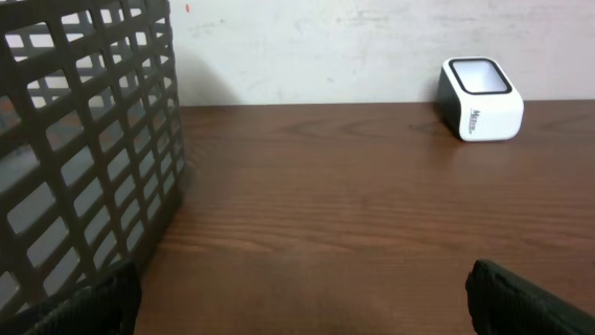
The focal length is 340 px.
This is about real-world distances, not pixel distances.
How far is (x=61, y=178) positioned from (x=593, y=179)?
0.53 meters

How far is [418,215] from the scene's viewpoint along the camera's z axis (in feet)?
1.18

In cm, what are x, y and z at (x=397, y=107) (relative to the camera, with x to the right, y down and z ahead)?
(17.6, -10.5, 59.0)

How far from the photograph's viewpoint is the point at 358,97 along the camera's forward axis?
605 mm

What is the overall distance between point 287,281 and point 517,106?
1.273ft

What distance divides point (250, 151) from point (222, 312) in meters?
0.25

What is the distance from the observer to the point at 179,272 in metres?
0.31

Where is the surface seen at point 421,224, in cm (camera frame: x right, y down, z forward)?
(12.8, 5.8, 34.8)

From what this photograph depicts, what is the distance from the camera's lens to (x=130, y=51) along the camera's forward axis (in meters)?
0.24

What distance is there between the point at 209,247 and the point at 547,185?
1.269 feet

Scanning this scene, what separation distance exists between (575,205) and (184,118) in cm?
55.8

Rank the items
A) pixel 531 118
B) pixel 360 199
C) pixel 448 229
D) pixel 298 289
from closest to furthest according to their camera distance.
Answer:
pixel 298 289 → pixel 448 229 → pixel 360 199 → pixel 531 118

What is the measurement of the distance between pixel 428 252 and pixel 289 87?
1.261 feet

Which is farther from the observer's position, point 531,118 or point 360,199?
point 531,118

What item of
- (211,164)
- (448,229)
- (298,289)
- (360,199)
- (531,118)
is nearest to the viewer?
(298,289)

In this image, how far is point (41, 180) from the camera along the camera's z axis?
17.0 centimetres

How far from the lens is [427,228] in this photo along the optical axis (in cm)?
34.2

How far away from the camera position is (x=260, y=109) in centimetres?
60.6

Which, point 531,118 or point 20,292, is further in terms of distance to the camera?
point 531,118

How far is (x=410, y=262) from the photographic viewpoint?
12.16 inches

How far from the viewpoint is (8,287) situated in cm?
16.5

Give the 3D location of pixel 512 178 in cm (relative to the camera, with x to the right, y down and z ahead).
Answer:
(26.1, 1.3, 40.5)

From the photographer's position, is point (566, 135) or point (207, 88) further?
point (207, 88)
